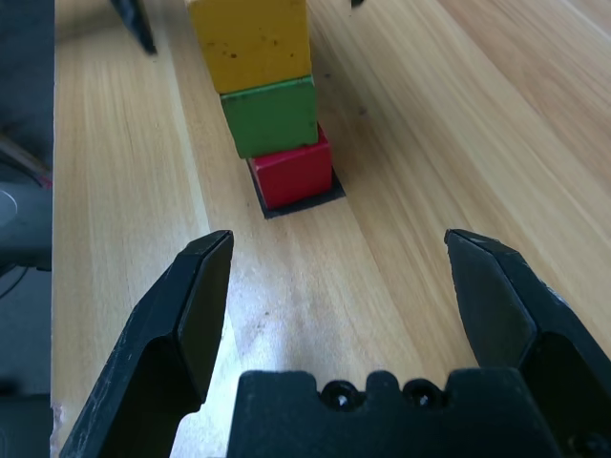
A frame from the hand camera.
distance from the green block at (276, 114) to the yellow block at (250, 43) is roughly 3 cm
The real width of the green block at (276, 114) is roughly 4 cm.
In camera coordinates, the yellow block at (250, 43) has a depth of 14 cm.
The red block at (293, 172) sits 19 cm from the camera.
